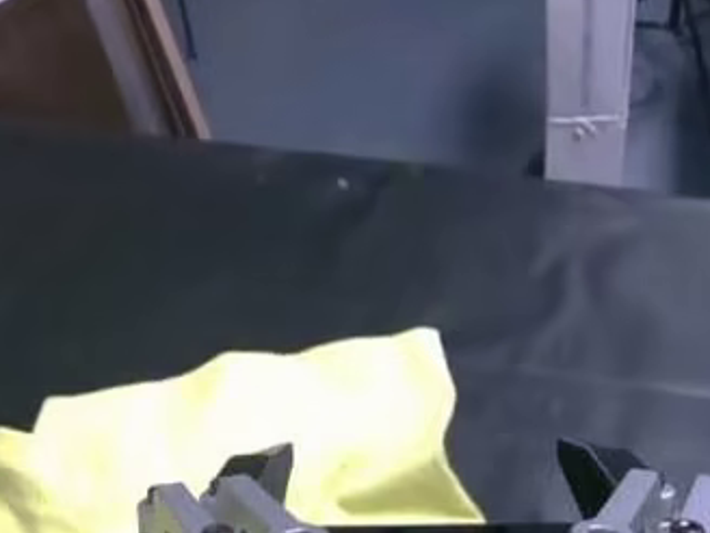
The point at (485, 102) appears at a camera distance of 205cm.
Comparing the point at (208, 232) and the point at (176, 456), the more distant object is the point at (208, 232).
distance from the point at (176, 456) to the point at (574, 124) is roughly 90cm
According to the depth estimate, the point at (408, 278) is 33cm from the camera.
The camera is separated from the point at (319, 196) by 39cm.
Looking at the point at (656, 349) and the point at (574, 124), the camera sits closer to the point at (656, 349).
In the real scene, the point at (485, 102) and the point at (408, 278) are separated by 182cm, point to point.
